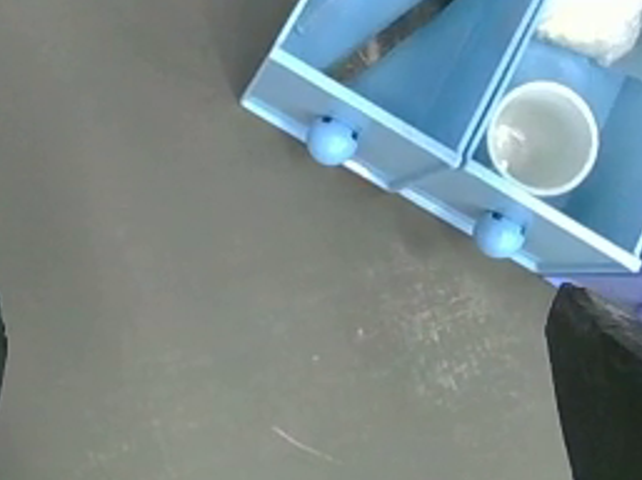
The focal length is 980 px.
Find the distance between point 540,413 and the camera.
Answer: About 422 millimeters.
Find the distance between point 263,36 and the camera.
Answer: About 396 millimeters.
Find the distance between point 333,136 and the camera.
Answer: About 354 millimeters.
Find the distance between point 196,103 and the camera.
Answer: About 387 millimeters.
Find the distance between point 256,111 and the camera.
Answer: About 389 millimeters.
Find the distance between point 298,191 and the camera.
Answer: About 397 millimeters.
